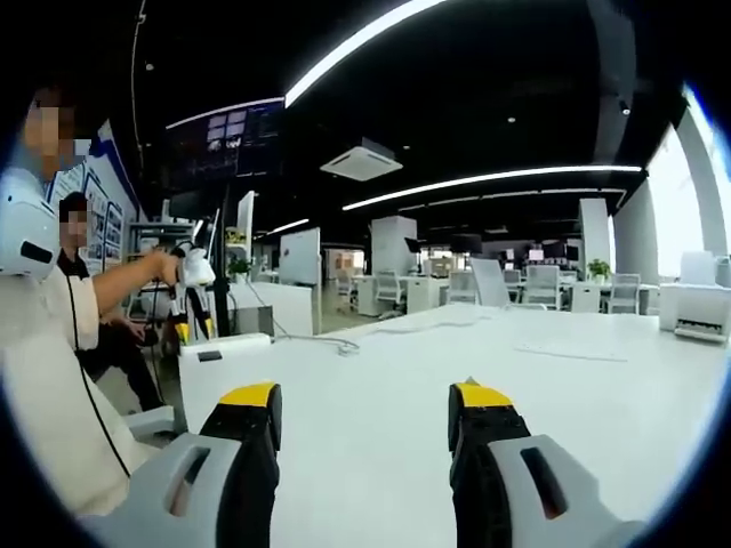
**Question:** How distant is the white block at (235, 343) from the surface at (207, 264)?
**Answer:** Around 18.8 centimeters, point to point.

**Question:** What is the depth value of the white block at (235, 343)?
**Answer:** 47.7 centimeters.

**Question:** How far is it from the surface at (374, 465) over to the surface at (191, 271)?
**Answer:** Close to 47.7 centimeters.

